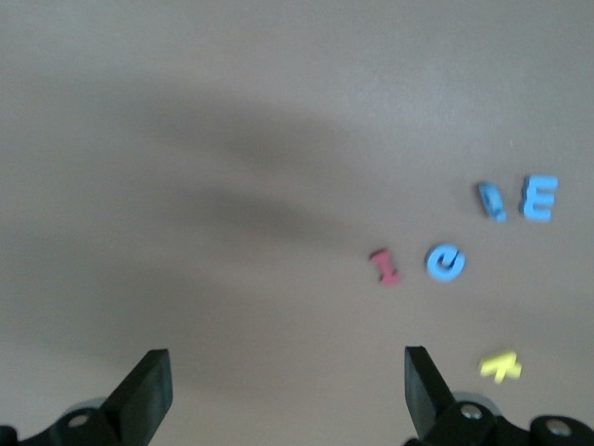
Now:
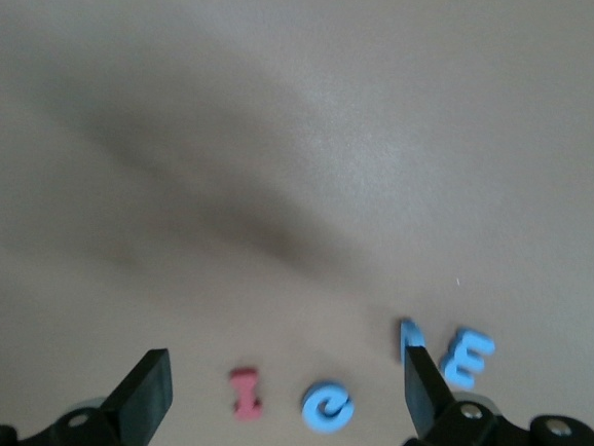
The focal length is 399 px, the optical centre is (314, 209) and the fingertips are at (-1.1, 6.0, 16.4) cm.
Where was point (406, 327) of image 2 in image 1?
[483, 188]
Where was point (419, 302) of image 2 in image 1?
[487, 167]
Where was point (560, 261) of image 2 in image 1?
[591, 101]
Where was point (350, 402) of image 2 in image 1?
[460, 253]
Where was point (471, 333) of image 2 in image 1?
[535, 177]
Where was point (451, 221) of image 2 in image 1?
[490, 101]
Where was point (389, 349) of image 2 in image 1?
[476, 208]
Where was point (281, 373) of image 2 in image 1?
[404, 247]
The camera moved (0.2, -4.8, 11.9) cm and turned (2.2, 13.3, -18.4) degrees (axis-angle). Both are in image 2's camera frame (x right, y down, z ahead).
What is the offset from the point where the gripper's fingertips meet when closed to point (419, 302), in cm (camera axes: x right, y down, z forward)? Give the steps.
In image 1: (487, 167)
Lens distortion: small
With the camera's turn undone = (487, 167) rotated by (-2.2, -13.3, 18.4) degrees = (388, 223)
Parallax in y = 223 - 302 = -79 px
Pixels from centre = 223 - 209 = 14 px
Depth = (focal length · move down - pixels from centre · move ahead) / parallax = (399 · (-4.8) - 14 · 11.9) / (-79) = (-1915.2 - 166.6) / (-79) = -2081.8 / (-79) = 26.4 cm
Right of the camera = (x - centre x) · depth / focal length = (419 - 314) · 26.4 / 399 = 6.9 cm
Down from the camera = (y - centre y) · depth / focal length = (302 - 209) · 26.4 / 399 = 6.2 cm
From the fingertips = (right, down, depth) - fingertips = (6.9, 6.2, 26.4) - (-1.1, 6.0, 16.4) = (8.0, 0.2, 10.0) cm
Would closing now pinch that exact spot? no
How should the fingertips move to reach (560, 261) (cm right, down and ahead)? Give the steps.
In image 1: (591, 101)
Lens distortion: small
With the camera's turn undone = (591, 101) rotated by (-2.2, -13.3, 18.4) degrees = (485, 196)
Parallax in x = 485 - 560 = -75 px
Pixels from centre = 485 - 314 = 171 px
Depth = (focal length · move right - pixels from centre · move ahead) / parallax = (399 · 0.2 - 171 · 11.9) / (-75) = (79.8 - 2034.9) / (-75) = -1955.1 / (-75) = 26.1 cm
Right of the camera ≈ 16.3 cm
Down from the camera ≈ 3.5 cm
From the fingertips = (right, down, depth) - fingertips = (16.3, 3.5, 26.1) - (-1.1, 6.0, 16.4) = (17.4, -2.5, 9.7) cm
Would closing now pinch that exact spot? no
